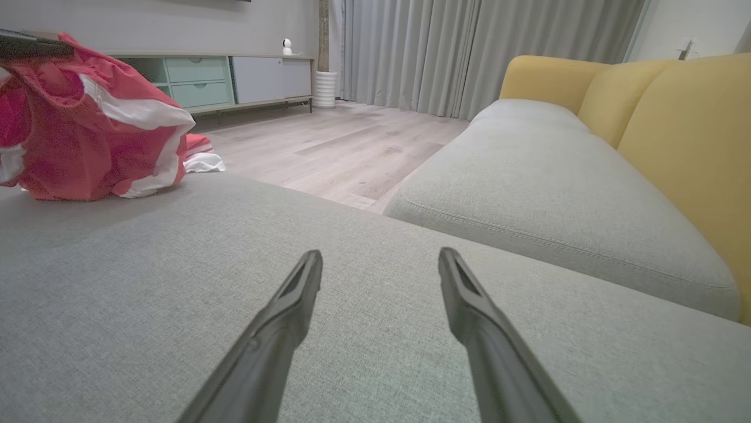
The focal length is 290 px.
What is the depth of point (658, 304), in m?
0.267
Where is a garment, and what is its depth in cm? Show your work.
Location: (88, 147)
Endpoints: (105, 54), (105, 196)
Span in the image = 196 - 54 = 142 px
Real span ≈ 15.7 cm
Depth = focal length · real span / span in the image = 290 · 15.7 / 142 = 32.1 cm
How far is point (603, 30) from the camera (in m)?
2.545
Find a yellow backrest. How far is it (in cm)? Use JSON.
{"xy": [675, 129], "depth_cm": 76.4}
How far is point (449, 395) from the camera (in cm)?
16.2
